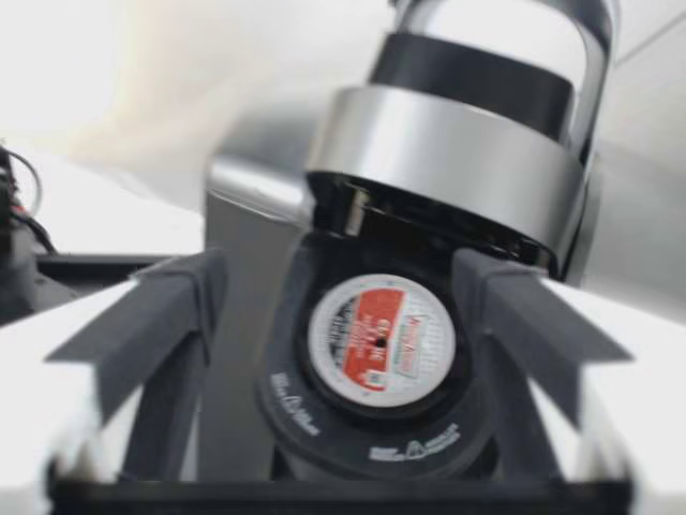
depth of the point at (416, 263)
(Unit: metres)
It's roughly 0.243m from the lens.

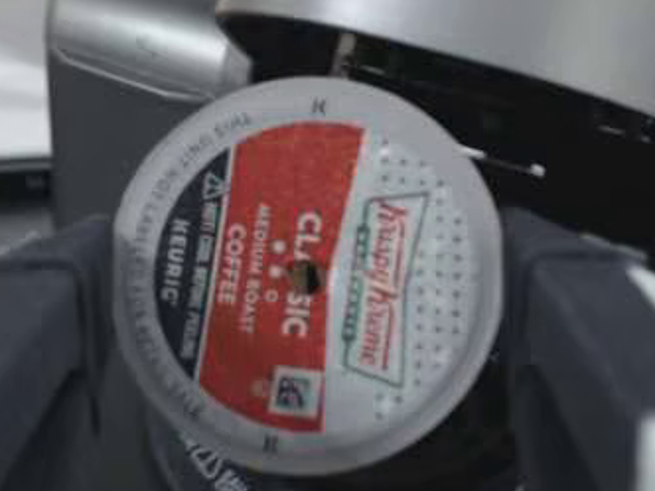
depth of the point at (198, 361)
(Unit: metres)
It's roughly 0.126m from the lens.

